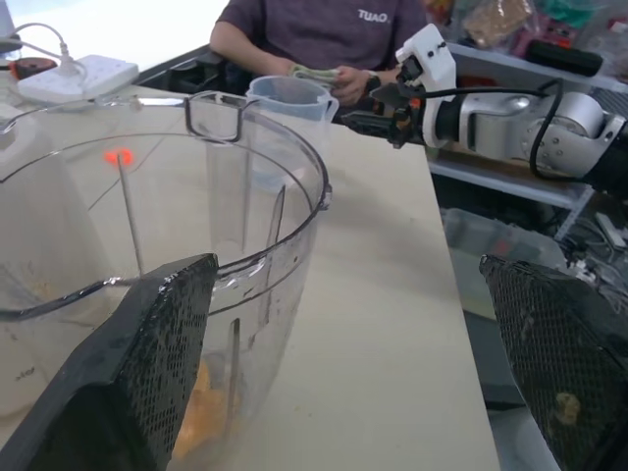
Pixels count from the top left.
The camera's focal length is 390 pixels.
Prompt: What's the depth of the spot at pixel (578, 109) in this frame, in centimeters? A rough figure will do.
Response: It's about 33 cm away.

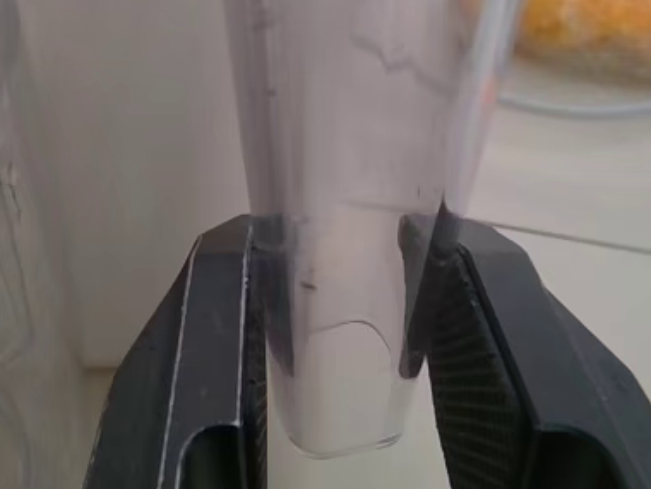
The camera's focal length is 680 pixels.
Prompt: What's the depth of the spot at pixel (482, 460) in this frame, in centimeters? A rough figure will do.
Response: It's about 7 cm away.

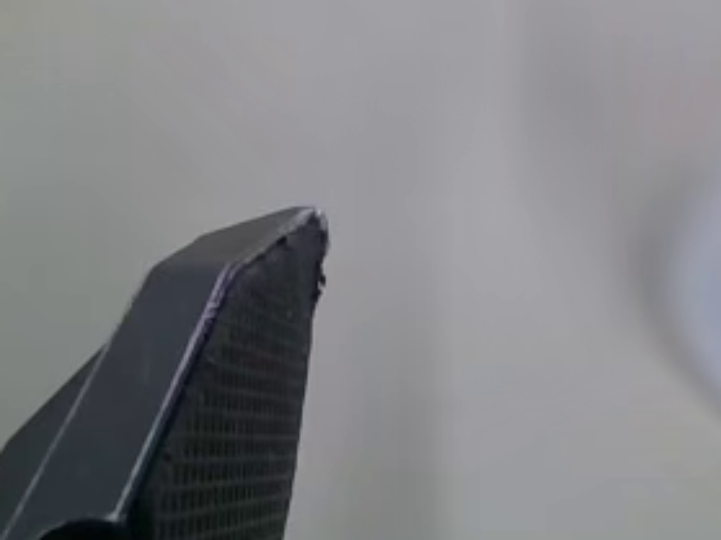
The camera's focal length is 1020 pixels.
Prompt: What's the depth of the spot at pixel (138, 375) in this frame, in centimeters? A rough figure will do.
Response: It's about 7 cm away.

